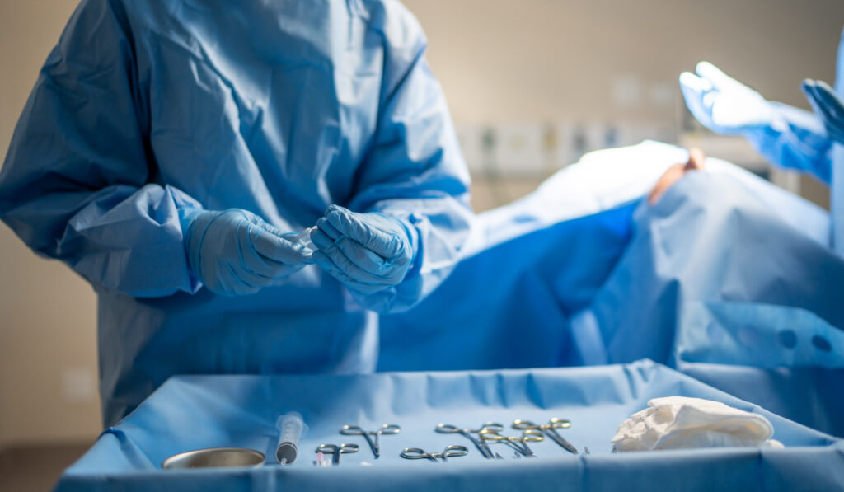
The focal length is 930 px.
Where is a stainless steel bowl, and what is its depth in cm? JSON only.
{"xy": [214, 458], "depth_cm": 92.4}
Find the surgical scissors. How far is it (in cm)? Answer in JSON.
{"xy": [433, 455], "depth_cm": 94.4}
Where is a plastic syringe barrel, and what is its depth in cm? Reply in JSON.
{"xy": [288, 436], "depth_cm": 98.2}
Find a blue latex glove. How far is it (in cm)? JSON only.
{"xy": [240, 250], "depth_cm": 105.6}
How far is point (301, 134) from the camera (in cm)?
123.7
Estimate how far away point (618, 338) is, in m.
1.444
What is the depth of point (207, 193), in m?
1.201
